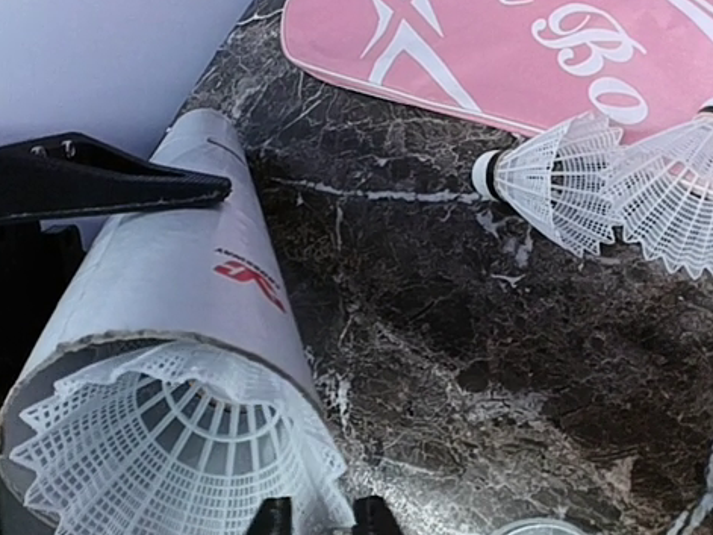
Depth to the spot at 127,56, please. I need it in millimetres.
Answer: ~559 millimetres
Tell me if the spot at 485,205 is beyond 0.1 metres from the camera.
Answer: yes
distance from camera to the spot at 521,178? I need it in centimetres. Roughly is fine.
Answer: ~22 centimetres
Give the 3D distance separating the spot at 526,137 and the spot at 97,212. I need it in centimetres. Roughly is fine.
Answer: ~22 centimetres
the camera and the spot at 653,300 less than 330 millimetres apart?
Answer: yes
